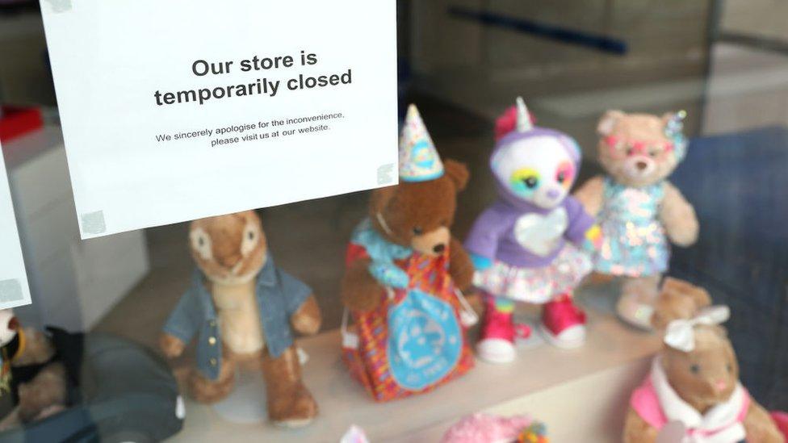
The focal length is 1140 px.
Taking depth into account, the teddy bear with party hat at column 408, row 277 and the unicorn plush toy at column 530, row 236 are 23cm apart.
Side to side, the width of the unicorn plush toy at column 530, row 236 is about 21cm.
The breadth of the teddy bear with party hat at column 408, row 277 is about 19cm.
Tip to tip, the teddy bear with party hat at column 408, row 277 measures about 45cm.
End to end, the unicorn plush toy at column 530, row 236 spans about 44cm.
